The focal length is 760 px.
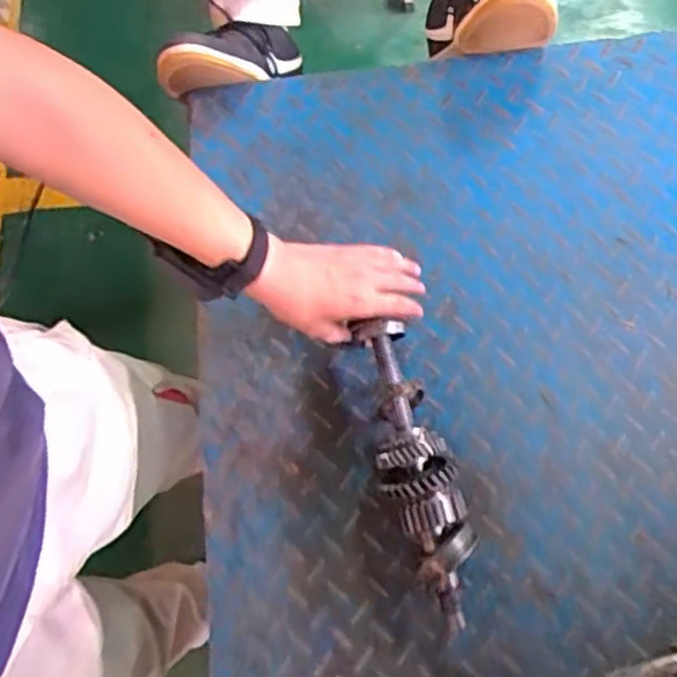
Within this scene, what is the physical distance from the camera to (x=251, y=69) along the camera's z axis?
2.801ft

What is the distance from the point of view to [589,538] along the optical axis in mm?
744

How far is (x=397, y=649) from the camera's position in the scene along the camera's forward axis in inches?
29.45

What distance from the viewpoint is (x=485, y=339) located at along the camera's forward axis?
2.604 ft

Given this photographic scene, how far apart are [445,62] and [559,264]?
10.85 inches

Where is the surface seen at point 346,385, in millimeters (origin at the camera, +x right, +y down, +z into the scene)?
(10, 46, 803)

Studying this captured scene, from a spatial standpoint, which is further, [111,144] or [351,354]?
[351,354]

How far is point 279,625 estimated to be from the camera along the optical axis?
0.772m

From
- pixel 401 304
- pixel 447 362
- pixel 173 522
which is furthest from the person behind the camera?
pixel 173 522

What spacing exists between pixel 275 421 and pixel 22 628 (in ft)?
0.931

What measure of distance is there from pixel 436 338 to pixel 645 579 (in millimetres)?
302

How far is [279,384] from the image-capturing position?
81.6 cm

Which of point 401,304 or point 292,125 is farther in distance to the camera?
point 292,125

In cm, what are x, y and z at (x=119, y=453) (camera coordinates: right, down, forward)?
(-20.4, 10.5, 75.5)

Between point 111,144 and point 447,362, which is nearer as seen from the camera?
point 111,144

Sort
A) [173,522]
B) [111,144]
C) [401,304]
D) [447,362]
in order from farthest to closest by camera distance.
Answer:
1. [173,522]
2. [447,362]
3. [401,304]
4. [111,144]

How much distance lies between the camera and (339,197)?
83.6cm

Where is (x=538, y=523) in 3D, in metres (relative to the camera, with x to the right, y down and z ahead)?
(0.195, 0.176, 0.753)

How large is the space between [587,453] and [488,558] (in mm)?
139

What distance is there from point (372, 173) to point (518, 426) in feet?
1.034

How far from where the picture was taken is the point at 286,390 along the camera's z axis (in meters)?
0.815

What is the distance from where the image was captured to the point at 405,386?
29.27 inches

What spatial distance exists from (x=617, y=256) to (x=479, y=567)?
34.7cm
